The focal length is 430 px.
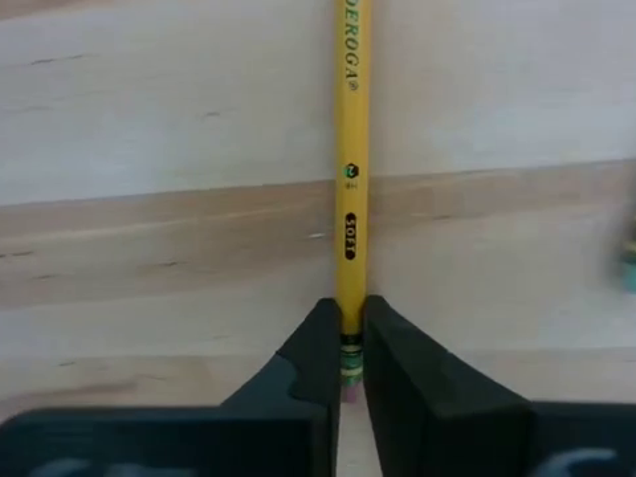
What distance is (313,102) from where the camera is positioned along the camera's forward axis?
0.09 metres

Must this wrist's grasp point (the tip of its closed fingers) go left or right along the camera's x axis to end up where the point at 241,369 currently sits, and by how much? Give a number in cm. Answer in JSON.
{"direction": "left", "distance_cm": 2.8}

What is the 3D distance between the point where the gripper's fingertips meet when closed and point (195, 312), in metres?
0.04

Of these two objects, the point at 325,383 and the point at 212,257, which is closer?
the point at 325,383

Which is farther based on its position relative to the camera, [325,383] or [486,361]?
[486,361]

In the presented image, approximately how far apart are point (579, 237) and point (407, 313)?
0.133 feet

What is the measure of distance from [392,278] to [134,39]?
0.08m

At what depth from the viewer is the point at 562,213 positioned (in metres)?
0.09

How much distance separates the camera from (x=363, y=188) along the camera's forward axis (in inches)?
3.61

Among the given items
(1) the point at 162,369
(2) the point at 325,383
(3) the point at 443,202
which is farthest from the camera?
(1) the point at 162,369

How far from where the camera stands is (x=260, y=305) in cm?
10.8

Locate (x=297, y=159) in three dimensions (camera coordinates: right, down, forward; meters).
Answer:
(-0.005, -0.017, 0.095)

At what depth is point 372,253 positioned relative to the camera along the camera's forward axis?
0.10 m

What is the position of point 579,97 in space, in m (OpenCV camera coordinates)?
(0.051, -0.028, 0.085)

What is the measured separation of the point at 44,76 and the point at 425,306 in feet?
0.34

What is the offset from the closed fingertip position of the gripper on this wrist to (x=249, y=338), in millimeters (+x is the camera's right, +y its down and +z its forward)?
(-26, 6, 2)

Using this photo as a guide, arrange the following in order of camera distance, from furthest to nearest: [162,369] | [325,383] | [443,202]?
[162,369] → [443,202] → [325,383]

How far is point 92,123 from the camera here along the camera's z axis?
0.328 ft

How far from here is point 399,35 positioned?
8.5 centimetres

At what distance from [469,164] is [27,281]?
11.9 cm

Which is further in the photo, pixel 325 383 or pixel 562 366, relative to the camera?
pixel 562 366

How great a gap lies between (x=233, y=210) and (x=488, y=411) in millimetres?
73

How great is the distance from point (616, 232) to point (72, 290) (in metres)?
0.13

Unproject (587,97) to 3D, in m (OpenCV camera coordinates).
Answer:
(0.053, -0.028, 0.084)

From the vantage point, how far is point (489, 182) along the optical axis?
0.301 feet

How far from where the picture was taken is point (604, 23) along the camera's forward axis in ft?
0.26

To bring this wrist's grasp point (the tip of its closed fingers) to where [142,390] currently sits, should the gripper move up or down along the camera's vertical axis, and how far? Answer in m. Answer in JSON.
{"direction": "down", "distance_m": 0.024}
